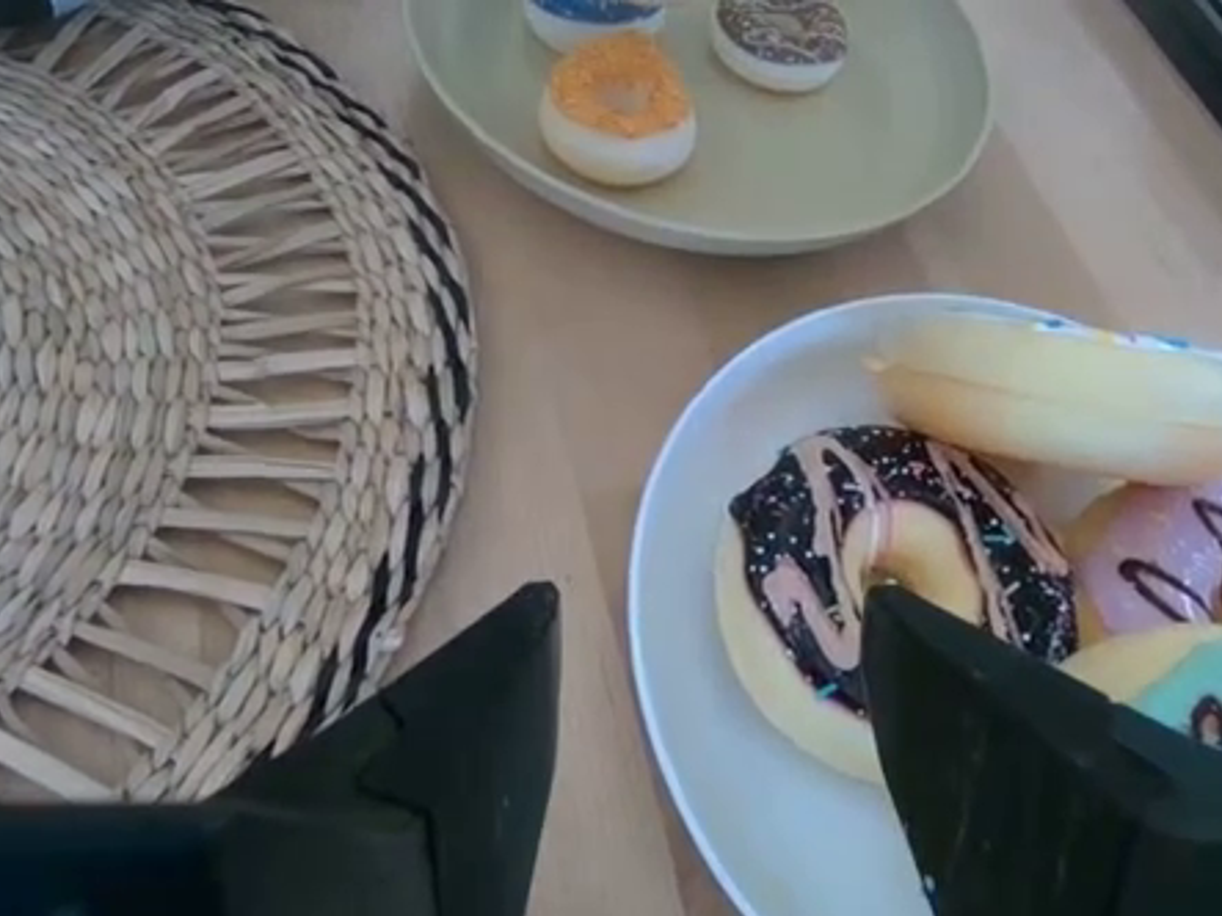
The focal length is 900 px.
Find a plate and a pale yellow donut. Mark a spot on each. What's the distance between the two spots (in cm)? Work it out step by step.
Plate: at (793, 829), depth ≈ 18.8 cm
Pale yellow donut: at (1063, 395), depth ≈ 18.4 cm
Difference in the image plane ≈ 10.6 cm
Depth difference = 18.8 − 18.4 = 0.4 cm
Total distance = √(difference in the image plane² + depth difference²) = √(10.6² + 0.4²) = 10.6 cm
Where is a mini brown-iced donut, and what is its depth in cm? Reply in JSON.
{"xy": [878, 509], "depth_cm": 20.2}
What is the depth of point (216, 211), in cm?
25.2
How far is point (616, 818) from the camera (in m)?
0.192
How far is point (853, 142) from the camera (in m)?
0.304
